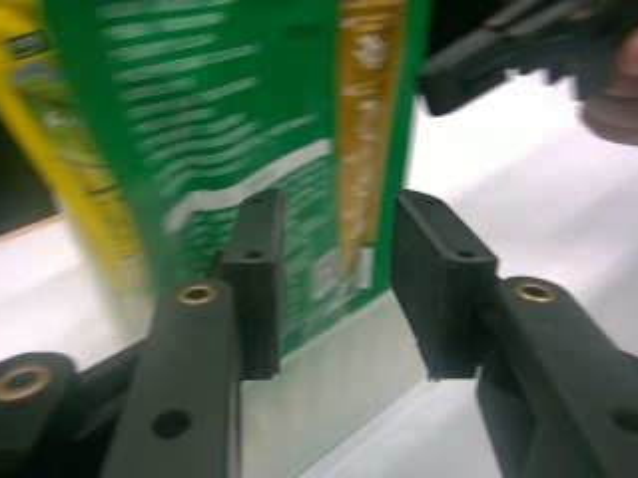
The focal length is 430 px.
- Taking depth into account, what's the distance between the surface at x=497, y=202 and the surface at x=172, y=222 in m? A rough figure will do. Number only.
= 0.30
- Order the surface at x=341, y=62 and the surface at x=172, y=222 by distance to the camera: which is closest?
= surface at x=172, y=222
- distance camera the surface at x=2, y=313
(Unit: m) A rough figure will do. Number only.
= 0.33
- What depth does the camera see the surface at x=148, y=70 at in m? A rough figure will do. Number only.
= 0.11
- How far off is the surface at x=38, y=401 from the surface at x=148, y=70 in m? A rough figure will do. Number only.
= 0.09
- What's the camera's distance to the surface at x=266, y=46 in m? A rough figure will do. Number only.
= 0.14
